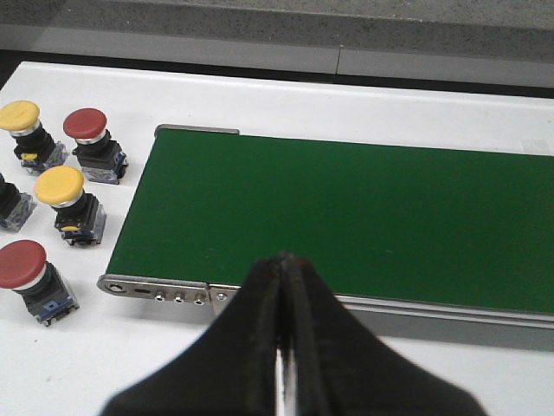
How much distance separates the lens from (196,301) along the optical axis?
311 mm

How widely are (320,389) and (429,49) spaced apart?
507mm

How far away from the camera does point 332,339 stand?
0.071 metres

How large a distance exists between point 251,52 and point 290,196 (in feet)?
0.808

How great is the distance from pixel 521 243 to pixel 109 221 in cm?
36.0

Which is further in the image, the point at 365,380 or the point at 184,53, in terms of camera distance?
the point at 184,53

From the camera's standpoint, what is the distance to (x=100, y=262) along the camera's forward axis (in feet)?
1.278

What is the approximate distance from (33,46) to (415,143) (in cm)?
49.0

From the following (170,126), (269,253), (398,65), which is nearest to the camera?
(269,253)

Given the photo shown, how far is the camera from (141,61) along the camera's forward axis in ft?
1.821

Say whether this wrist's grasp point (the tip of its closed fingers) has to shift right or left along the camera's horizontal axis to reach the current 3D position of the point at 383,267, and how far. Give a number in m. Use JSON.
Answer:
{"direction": "right", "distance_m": 0.078}

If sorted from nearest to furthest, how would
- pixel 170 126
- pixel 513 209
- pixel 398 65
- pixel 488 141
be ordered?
pixel 513 209 < pixel 170 126 < pixel 488 141 < pixel 398 65

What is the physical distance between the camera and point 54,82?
1.760ft

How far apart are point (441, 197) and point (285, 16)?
0.262m

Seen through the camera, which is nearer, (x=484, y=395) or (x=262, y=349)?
(x=262, y=349)

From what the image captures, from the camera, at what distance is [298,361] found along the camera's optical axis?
75 millimetres

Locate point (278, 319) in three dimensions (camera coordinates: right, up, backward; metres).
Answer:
(0.000, -0.028, -0.093)

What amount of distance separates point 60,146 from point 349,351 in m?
0.455

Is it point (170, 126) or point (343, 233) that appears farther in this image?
point (170, 126)

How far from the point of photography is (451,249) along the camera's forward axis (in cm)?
32.5

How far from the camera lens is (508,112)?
0.518 meters

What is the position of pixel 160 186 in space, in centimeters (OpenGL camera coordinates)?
(-9.8, 0.3, -35.8)

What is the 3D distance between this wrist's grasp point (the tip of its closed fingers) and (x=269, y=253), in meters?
0.205

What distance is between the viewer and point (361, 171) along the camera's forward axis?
372 mm

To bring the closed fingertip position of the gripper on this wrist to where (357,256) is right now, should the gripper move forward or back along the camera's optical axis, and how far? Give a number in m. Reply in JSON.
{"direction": "forward", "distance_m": 0.204}

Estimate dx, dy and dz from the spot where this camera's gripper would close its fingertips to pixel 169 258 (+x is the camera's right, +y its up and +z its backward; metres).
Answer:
(-0.080, -0.017, -0.200)

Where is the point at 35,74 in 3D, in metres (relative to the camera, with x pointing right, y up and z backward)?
(-0.307, 0.146, -0.545)
